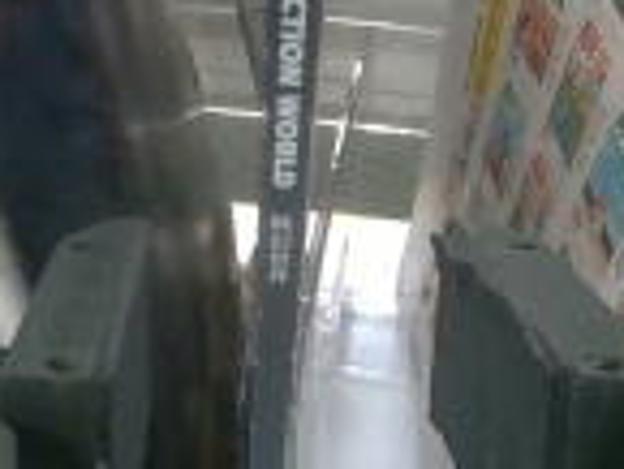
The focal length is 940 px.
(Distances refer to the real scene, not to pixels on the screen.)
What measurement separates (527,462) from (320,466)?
253 millimetres

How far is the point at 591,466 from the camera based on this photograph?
7.6 cm

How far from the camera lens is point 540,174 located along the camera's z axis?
232 millimetres

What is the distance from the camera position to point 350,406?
0.346 m

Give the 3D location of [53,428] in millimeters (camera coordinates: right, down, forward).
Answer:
(-20, 15, 71)

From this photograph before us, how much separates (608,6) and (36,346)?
0.516ft

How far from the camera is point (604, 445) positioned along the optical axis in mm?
76

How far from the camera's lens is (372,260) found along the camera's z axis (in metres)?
0.407

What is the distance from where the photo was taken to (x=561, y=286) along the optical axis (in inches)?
3.54

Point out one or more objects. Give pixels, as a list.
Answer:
- thin dark magazine (290, 36)

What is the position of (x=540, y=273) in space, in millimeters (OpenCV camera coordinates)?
(22, 4, 93)

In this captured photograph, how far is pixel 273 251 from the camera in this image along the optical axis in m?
0.085

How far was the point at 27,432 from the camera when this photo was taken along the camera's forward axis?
0.233 feet
